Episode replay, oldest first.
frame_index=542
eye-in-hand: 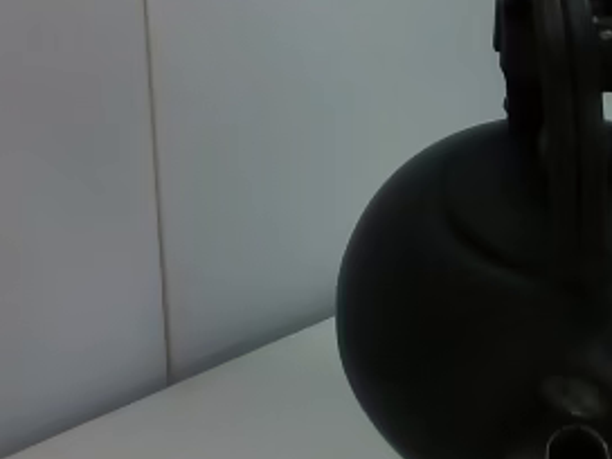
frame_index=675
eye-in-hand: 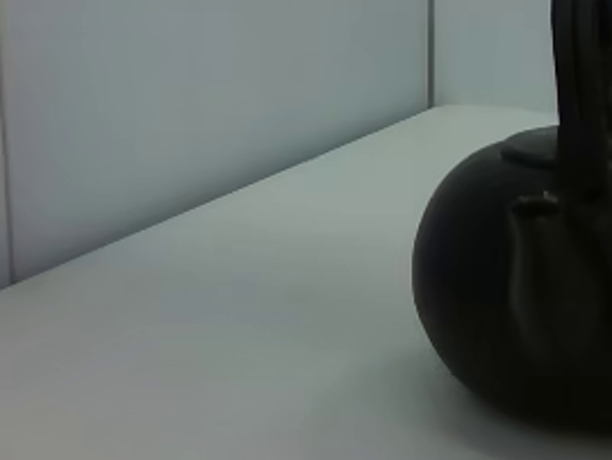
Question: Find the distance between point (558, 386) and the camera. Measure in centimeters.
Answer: roughly 43.2 cm

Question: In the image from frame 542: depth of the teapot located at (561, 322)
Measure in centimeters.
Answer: roughly 32.9 cm

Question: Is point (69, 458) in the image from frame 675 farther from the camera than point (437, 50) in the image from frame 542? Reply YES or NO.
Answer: NO

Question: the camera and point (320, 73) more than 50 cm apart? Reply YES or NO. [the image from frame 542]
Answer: YES

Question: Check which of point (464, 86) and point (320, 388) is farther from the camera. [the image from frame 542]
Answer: point (464, 86)

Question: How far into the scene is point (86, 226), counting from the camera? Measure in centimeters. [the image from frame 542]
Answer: roughly 59.8 cm

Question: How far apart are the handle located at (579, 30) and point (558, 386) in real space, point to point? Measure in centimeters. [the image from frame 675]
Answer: roughly 10.9 cm

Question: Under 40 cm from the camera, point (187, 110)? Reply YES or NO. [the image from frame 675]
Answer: NO

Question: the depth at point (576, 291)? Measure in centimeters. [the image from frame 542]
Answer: roughly 33.0 cm

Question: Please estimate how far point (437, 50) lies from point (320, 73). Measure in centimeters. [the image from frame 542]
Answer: roughly 10.9 cm

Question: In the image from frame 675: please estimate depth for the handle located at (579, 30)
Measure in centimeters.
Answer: roughly 42.0 cm

